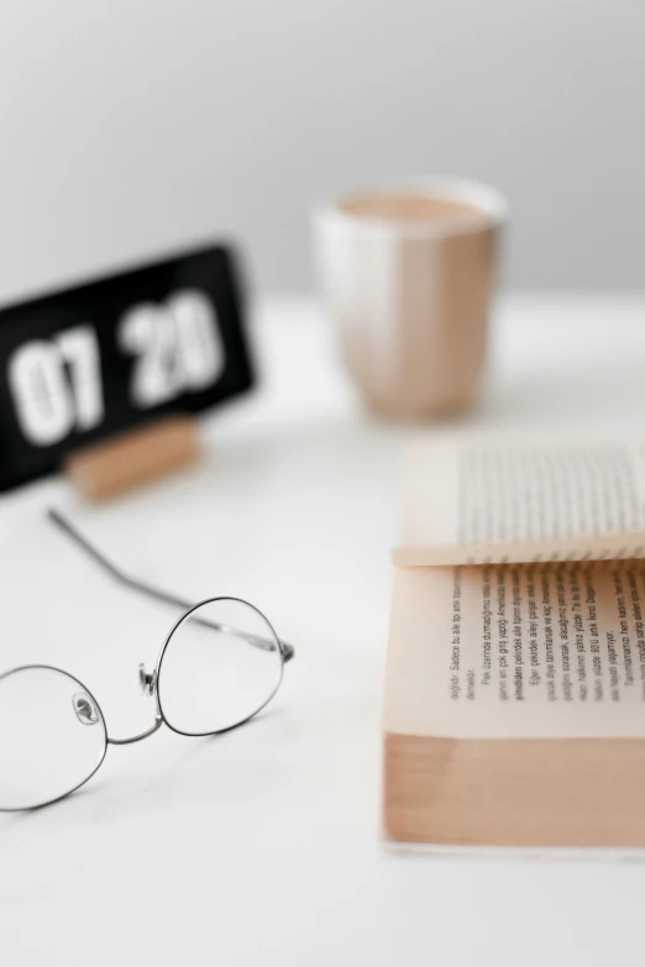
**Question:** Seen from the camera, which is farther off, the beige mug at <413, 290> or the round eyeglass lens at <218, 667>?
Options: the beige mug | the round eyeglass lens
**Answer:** the beige mug

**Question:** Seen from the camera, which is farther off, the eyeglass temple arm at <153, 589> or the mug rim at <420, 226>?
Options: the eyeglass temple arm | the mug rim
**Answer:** the mug rim

